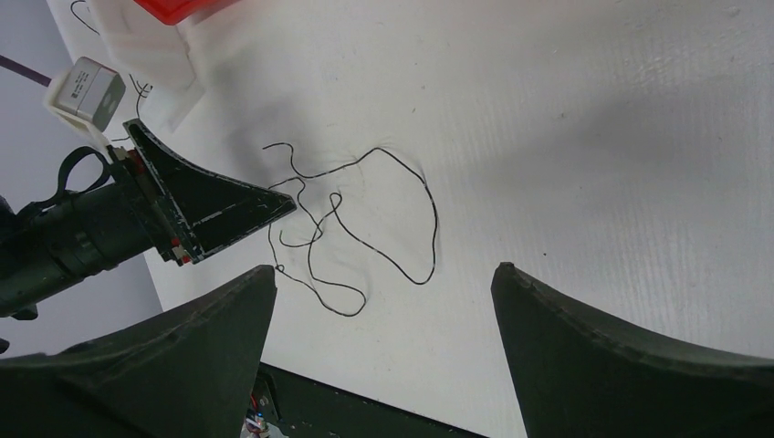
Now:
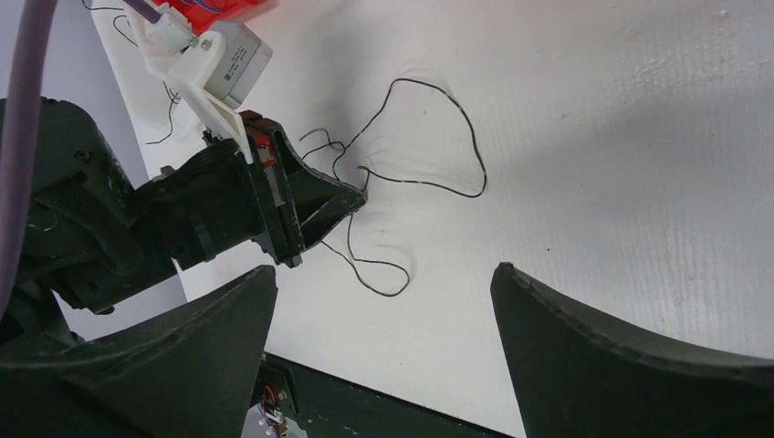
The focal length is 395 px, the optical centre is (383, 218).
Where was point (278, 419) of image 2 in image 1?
[260, 424]
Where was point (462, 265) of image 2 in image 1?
[453, 270]
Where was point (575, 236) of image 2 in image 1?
[573, 241]
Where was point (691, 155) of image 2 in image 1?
[696, 158]
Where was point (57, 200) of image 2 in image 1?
moved
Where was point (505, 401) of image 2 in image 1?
[498, 407]
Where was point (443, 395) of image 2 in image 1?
[432, 401]
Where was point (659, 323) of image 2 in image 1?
[659, 329]
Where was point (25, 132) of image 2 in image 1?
moved
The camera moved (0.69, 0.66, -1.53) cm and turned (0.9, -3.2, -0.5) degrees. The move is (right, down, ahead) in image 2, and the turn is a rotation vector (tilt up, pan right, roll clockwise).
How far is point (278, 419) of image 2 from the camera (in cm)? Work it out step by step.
Same point in image 1: (260, 424)
Lens distortion: small
Without the rotation = (260, 424) rotated by (-0.9, 3.2, 0.5) degrees = (281, 428)
Parallax in y = 428 - 419 = 9 px, too small to triangulate
Estimated depth ≈ 60.4 cm
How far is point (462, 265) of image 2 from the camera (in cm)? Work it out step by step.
Same point in image 1: (453, 270)
Lens distortion: small
Without the rotation = (453, 270) rotated by (-0.9, 3.2, 0.5) degrees = (476, 278)
Parallax in x = 476 - 462 = 14 px
Pixels from centre = 476 - 383 = 93 px
Depth = (focal length * move right - pixels from centre * move ahead) / parallax = (395 * 0.69 - 93 * (-1.53)) / 14 = (272.55 - (-142.29)) / 14 = 414.84 / 14 = 29.6 cm
